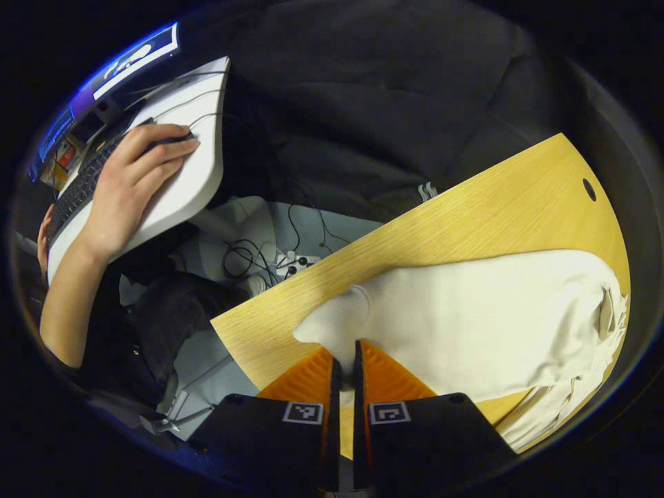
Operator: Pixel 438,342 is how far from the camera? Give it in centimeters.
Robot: From where the picture was taken, pixel 438,342 is about 13.8 cm away.
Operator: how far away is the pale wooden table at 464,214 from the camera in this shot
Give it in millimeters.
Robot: The distance from the camera to the pale wooden table at 464,214 is 173 mm.
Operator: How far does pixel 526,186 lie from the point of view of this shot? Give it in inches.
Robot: Pixel 526,186 appears at a camera distance of 7.1 in.
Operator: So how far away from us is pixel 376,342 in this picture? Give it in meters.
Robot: The range from the camera to pixel 376,342 is 0.140 m.
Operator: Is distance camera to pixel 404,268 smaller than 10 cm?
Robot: no
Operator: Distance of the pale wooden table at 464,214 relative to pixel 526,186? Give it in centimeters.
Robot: Between pixel 526,186 and the pale wooden table at 464,214, the distance is 12.4 cm.
